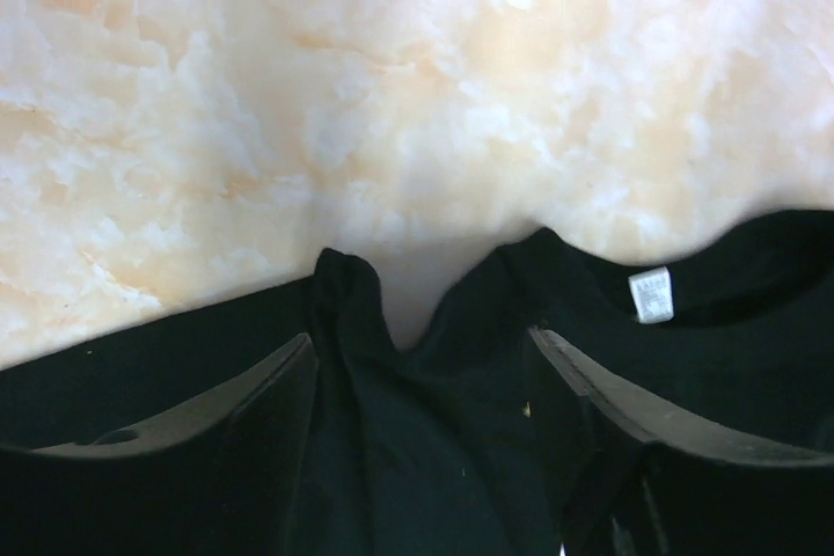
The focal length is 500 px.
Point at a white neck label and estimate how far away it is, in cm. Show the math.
Location: (648, 283)
Opposite edges: (647, 272), (659, 321)
Size in pixels = sqrt((659 - 647)^2 + (321 - 272)^2) = 50 px
Physical size ≈ 2.7 cm
Depth = focal length * physical size / size in pixels = 500 * 2.7 / 50 = 27.0 cm
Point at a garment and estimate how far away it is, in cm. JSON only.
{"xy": [444, 469], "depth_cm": 26.0}
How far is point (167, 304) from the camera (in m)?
0.231
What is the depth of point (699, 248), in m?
0.288
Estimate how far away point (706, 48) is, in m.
0.268
